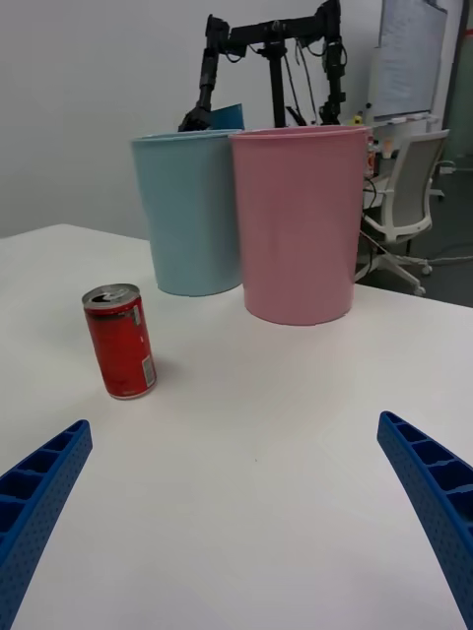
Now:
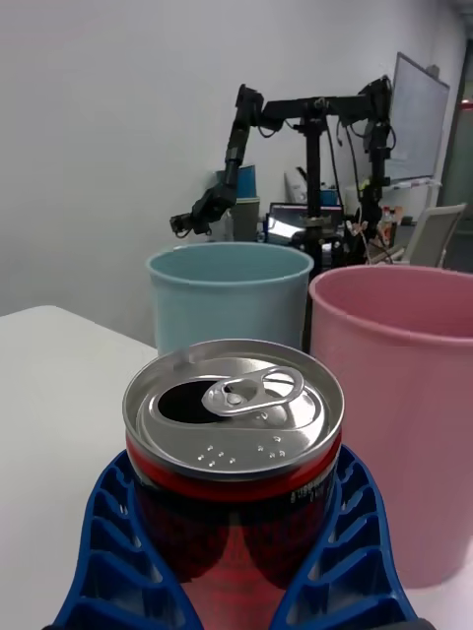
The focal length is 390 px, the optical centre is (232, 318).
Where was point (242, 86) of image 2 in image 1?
[210, 16]
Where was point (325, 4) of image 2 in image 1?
out of view
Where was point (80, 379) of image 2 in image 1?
[90, 260]
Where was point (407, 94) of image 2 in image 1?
[398, 22]
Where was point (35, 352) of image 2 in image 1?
[55, 250]
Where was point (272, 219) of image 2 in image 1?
hidden
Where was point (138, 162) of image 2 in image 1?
[129, 107]
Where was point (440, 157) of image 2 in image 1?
[443, 90]
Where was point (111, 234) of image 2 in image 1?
[111, 177]
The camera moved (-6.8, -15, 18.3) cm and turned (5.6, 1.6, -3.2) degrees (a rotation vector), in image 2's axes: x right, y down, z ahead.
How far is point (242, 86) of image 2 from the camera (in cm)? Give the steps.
In image 1: (210, 16)
Lens distortion: too large to triangulate
Estimated depth ≈ 83.9 cm
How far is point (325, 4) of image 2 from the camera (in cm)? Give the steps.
In image 1: out of view, so can't triangulate
Estimated depth ≈ 246.4 cm
